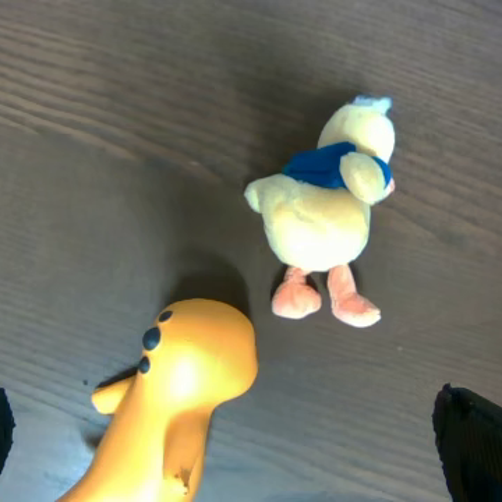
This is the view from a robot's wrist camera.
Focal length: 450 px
Please report the distance between the fingertips and the orange toy @ (197,368).
Answer: 150 mm
Please report the distance between the fingertips and the fuzzy cloth duck @ (313,201).
Answer: 185 mm
